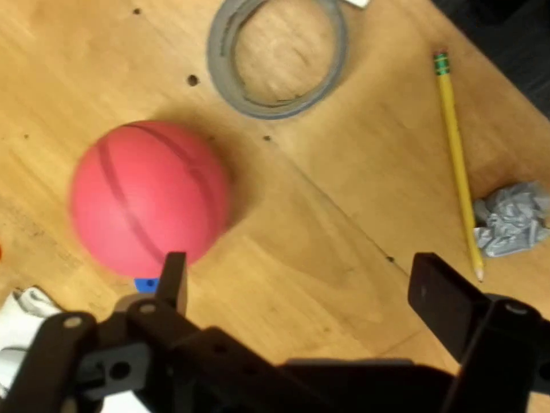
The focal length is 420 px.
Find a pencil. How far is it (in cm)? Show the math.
Pixel: (457, 160)
Edge pixels: (438, 53), (479, 280)
Span in pixels = sqrt((479 - 438)**2 + (280 - 53)**2) = 231 px
True span ~ 17.8 cm
Depth = focal length * true span / span in pixels = 420 * 17.8 / 231 = 32.4 cm
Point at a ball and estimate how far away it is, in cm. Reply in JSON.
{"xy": [145, 201], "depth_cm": 27.4}
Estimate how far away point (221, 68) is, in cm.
32.0
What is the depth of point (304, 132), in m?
0.337
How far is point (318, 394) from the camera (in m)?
0.078
